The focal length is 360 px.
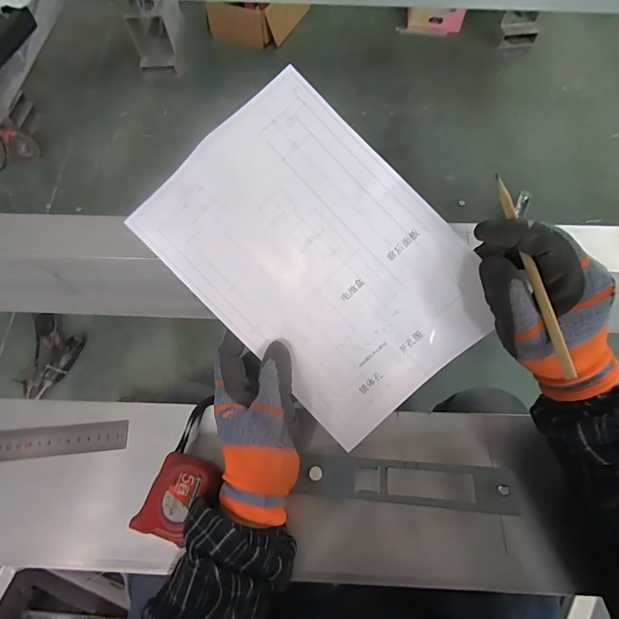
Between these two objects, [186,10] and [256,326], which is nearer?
[256,326]

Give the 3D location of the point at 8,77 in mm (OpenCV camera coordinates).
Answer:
(-664, -510, 785)

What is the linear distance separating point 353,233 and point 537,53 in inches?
67.45

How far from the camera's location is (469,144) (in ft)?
4.214

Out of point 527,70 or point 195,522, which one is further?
point 527,70

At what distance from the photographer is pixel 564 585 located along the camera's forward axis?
1.032 ft

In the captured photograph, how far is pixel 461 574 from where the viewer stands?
31.7 cm

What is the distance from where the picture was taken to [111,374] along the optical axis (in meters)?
1.004

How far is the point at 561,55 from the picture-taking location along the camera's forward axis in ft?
4.436

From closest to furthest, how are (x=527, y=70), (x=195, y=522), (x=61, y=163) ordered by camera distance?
(x=195, y=522), (x=61, y=163), (x=527, y=70)

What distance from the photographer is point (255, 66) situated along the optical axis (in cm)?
154.5

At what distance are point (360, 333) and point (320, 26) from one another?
1681 millimetres

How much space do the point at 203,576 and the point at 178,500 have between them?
69 millimetres

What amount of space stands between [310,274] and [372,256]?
60 millimetres

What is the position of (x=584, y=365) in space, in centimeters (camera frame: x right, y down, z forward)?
(20.6, 4.2, 26.7)

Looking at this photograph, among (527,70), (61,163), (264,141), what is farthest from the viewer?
(527,70)

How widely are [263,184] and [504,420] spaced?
33.2 cm

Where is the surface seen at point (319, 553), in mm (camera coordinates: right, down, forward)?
(9, 223, 325)

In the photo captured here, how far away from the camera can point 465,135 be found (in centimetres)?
128.6

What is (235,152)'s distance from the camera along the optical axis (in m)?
0.318

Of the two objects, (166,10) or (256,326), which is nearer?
(256,326)

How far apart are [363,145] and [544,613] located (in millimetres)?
491

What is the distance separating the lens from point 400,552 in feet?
1.072
